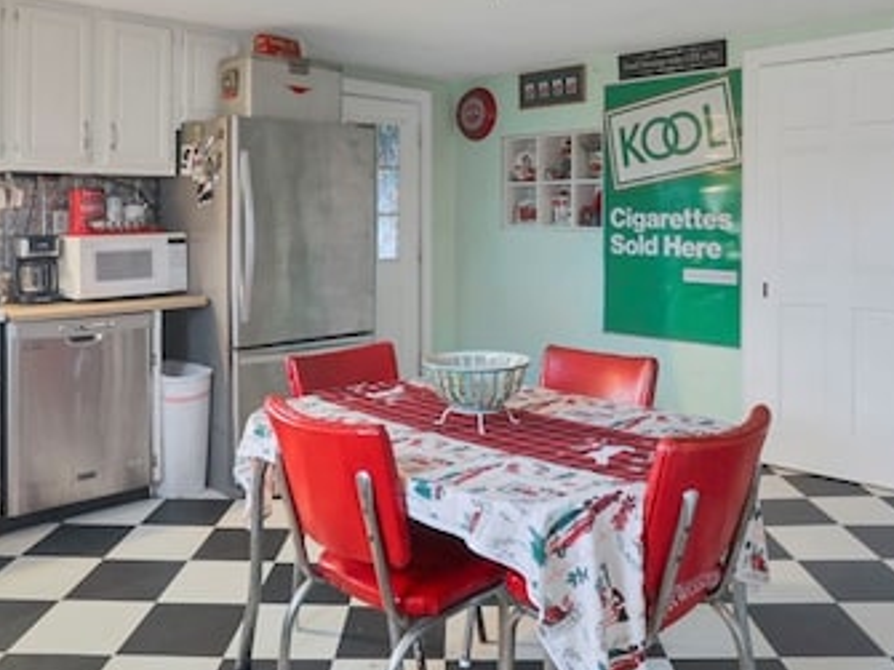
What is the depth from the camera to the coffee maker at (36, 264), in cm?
382.6
